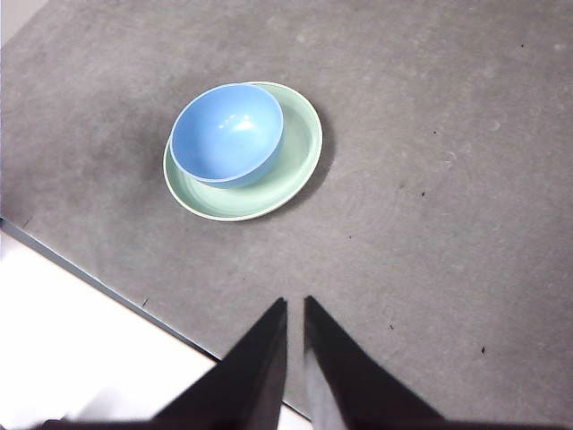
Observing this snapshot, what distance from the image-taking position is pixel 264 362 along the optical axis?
0.083 meters

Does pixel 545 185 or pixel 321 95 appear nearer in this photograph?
pixel 545 185

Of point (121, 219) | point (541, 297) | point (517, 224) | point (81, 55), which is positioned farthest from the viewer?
point (81, 55)

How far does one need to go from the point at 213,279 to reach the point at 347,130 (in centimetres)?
24.0

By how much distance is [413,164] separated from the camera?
1.509ft

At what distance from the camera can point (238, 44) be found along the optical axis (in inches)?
23.62

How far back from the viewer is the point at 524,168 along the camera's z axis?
433mm

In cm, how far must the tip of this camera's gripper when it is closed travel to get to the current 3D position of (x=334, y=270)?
30.7

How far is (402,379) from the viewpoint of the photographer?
0.371 m

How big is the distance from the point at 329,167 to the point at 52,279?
0.359 meters

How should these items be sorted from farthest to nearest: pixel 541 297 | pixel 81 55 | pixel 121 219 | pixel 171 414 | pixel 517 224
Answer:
pixel 81 55
pixel 121 219
pixel 517 224
pixel 541 297
pixel 171 414

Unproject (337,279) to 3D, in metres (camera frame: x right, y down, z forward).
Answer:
(0.045, 0.069, 0.421)

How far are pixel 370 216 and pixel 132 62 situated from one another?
1.472 ft

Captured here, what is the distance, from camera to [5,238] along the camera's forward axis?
1.736ft

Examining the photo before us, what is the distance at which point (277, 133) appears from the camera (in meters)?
0.455

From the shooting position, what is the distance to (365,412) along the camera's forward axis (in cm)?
6.8

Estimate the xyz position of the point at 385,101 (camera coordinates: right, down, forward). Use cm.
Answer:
(11.4, -14.0, 50.4)

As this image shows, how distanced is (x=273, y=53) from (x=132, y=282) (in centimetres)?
36.4

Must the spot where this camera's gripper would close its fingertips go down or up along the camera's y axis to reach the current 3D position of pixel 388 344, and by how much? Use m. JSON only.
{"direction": "down", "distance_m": 0.095}

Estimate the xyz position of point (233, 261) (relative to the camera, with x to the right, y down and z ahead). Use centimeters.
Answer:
(-6.8, 5.3, 45.4)

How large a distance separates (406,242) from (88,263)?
0.373m

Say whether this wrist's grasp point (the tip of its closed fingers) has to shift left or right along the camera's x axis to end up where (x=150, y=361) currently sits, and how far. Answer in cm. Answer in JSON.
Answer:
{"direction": "left", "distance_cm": 15.0}

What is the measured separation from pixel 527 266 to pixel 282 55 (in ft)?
1.343

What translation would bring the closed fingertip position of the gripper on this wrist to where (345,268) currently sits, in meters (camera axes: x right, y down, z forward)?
(0.053, 0.028, 0.301)

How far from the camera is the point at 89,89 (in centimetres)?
62.0

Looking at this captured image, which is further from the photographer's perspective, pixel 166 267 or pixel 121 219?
pixel 121 219

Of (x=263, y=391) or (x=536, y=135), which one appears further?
(x=536, y=135)
